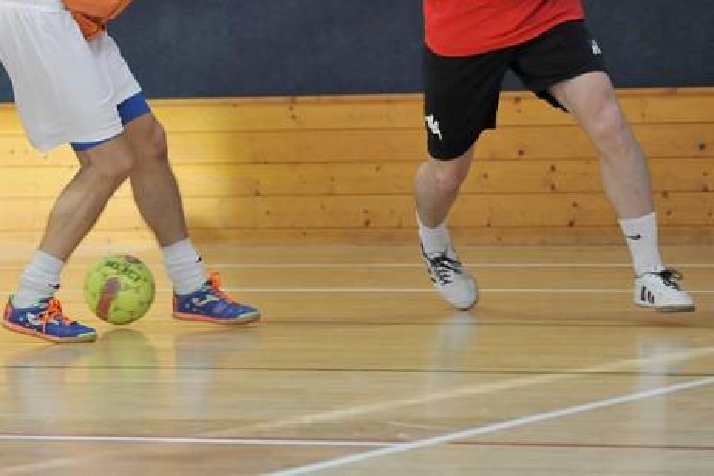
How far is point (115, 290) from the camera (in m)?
9.762
